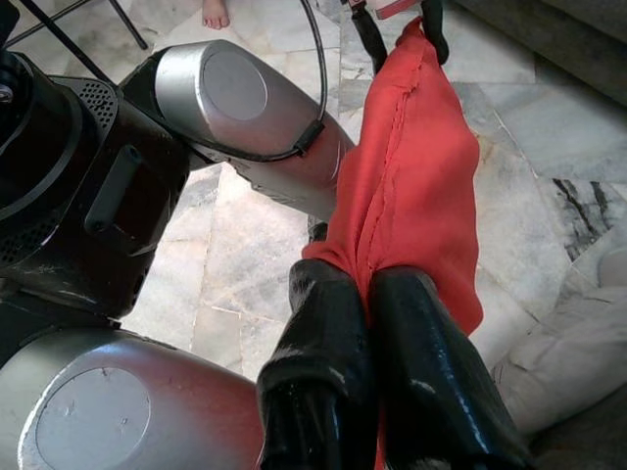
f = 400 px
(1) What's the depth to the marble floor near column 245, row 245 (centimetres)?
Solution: 96.7
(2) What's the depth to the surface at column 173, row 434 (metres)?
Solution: 0.214
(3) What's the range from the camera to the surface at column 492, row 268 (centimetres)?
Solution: 85.8
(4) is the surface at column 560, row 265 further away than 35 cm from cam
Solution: Yes.
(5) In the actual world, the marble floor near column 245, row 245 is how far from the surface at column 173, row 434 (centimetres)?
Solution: 76.1
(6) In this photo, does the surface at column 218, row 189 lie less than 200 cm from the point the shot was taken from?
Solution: Yes.
